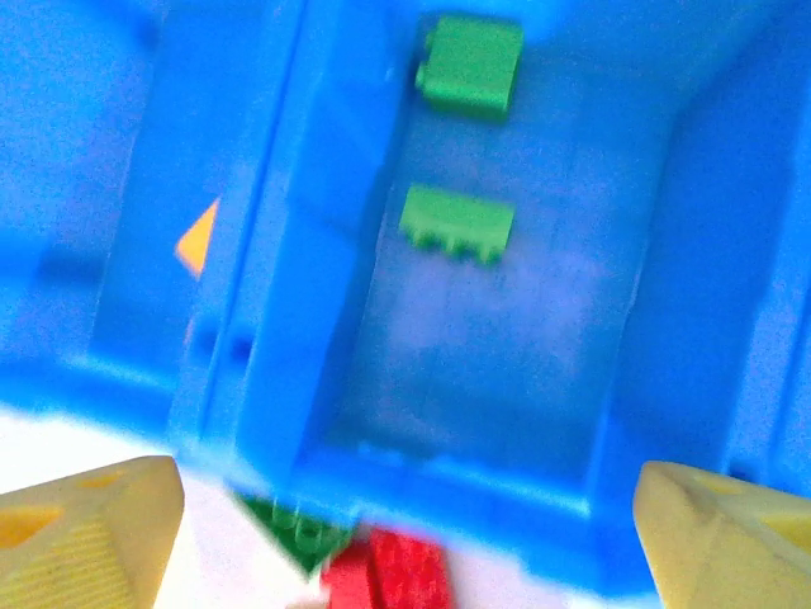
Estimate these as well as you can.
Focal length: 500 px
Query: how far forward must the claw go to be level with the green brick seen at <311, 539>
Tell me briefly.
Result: Around 92mm forward.
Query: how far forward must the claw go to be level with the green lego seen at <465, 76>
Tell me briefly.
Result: Around 170mm forward.
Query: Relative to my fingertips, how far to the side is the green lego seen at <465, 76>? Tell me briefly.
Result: Roughly 24mm right for the green lego seen at <465, 76>.
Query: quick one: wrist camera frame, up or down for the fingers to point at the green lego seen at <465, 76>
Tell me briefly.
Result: Camera frame says up.
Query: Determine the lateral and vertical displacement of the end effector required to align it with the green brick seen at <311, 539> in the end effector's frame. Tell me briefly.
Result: Move 46mm left and 135mm down.
